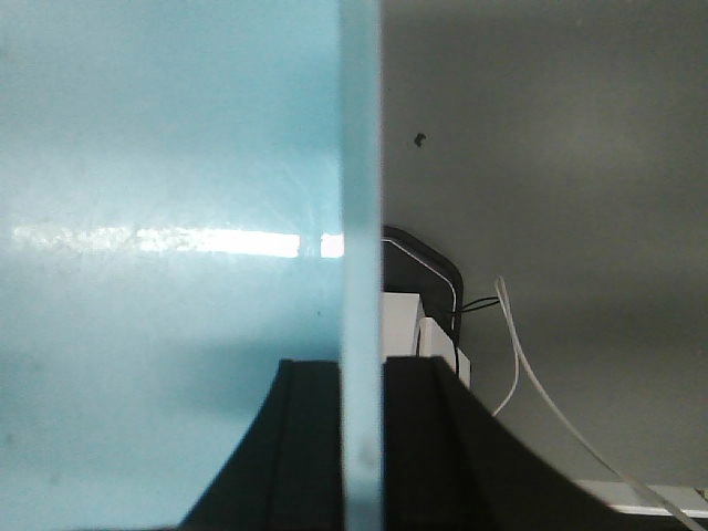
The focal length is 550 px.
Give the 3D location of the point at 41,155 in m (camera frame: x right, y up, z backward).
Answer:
(-0.098, 0.029, -0.173)

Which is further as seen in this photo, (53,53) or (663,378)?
(663,378)

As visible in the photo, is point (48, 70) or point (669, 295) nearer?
point (48, 70)

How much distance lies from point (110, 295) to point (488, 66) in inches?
36.55

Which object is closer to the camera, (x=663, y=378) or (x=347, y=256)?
(x=347, y=256)

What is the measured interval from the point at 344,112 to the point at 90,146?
4.23 inches

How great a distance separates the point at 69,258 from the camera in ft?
0.571

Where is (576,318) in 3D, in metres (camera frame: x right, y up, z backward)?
(0.431, -0.136, -1.057)

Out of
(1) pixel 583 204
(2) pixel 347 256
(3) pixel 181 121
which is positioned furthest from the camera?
(1) pixel 583 204

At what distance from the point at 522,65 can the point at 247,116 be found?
3.046ft

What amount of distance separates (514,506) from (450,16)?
103.3cm

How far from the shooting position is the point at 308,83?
0.553 feet

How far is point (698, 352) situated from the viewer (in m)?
1.073

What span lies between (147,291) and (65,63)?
0.251 ft

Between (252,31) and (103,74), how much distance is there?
0.049 m

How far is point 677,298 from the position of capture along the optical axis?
3.549 ft

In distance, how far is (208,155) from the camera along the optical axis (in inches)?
6.49

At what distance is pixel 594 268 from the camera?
1.034 meters

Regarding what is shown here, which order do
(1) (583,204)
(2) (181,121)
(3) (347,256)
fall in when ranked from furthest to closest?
(1) (583,204)
(2) (181,121)
(3) (347,256)

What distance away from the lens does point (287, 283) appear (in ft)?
0.562

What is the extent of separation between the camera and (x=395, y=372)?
10.6 cm

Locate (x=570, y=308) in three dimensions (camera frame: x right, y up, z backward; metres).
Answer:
(0.418, -0.117, -1.057)

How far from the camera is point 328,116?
169mm
